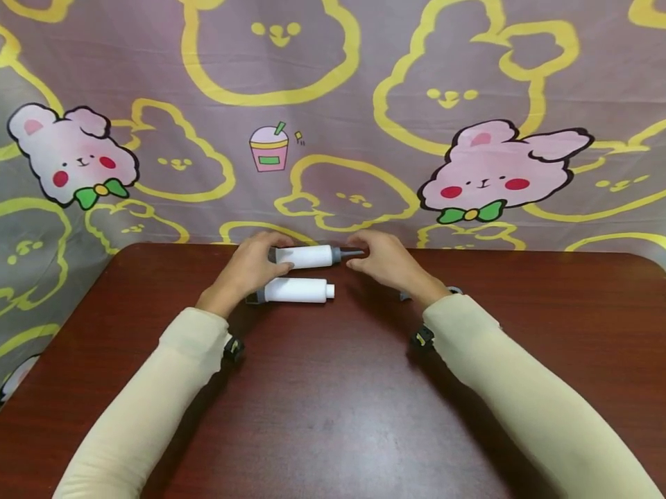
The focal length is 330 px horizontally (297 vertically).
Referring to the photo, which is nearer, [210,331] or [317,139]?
[210,331]

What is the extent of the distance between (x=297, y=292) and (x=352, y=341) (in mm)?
120

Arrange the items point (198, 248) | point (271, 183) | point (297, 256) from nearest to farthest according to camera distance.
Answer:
point (271, 183) → point (297, 256) → point (198, 248)

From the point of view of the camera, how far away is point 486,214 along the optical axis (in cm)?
52.6

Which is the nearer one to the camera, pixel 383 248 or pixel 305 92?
pixel 305 92

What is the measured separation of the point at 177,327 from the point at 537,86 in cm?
49.4

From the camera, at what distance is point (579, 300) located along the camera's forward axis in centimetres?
53.4

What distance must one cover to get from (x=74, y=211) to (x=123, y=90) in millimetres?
264

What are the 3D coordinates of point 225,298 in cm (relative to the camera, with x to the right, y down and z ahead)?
(-13.8, 7.0, 41.4)

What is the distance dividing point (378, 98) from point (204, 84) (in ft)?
0.679

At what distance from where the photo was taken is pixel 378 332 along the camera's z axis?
0.514 metres

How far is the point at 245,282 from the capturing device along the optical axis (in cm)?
43.3

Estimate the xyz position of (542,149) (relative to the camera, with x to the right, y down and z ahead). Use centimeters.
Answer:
(26.0, -13.8, 42.0)

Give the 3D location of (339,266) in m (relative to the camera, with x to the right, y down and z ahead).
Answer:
(0.011, 0.034, 0.600)

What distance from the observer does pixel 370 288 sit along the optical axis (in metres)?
0.577

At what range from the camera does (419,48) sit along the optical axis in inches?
13.36

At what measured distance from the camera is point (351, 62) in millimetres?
347

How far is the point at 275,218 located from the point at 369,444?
399 millimetres

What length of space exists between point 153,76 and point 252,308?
380 millimetres

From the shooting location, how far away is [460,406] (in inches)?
16.90

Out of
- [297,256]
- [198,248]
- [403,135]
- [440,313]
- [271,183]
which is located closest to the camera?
[440,313]

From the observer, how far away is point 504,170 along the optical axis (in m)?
0.464

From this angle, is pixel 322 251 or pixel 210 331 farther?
pixel 322 251
